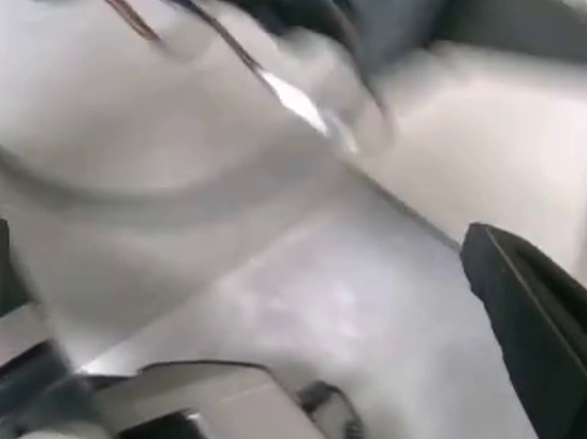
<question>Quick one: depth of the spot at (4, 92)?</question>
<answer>Looking through the camera, the spot at (4, 92) is about 27.2 inches away.</answer>
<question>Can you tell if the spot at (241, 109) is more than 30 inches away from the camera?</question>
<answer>yes</answer>
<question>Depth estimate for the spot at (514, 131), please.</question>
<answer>The distance from the camera to the spot at (514, 131) is 25.0 inches.</answer>
